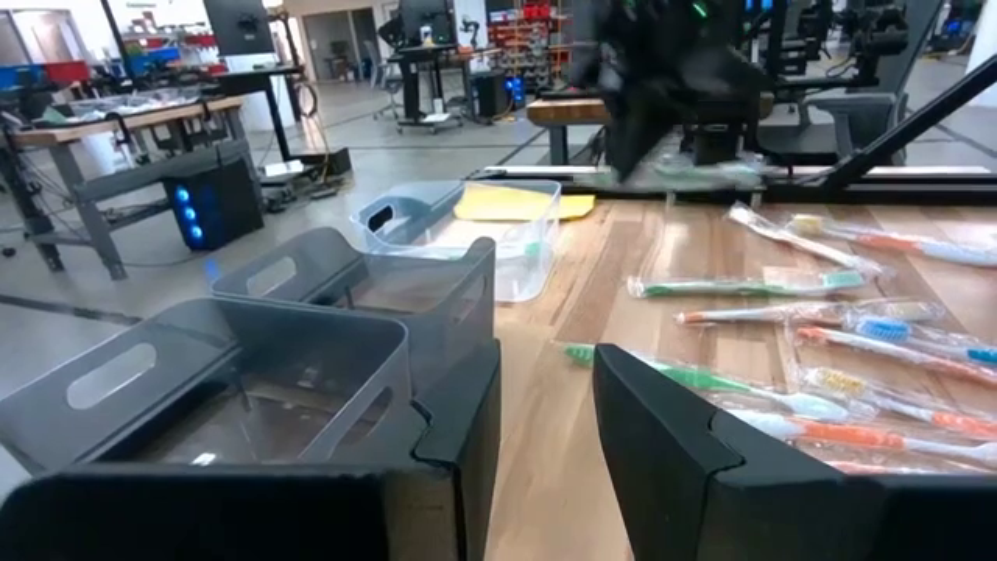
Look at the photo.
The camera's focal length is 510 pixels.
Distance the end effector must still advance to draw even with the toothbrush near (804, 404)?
7.4 in.
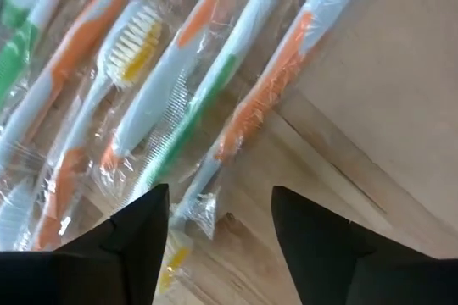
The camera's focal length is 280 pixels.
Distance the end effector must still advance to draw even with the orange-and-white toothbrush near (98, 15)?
1.0 in.
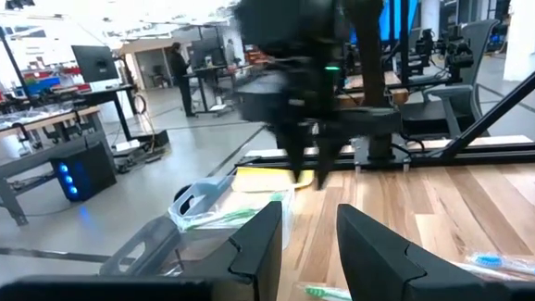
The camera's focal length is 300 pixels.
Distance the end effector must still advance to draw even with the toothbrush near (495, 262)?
9.2 in.
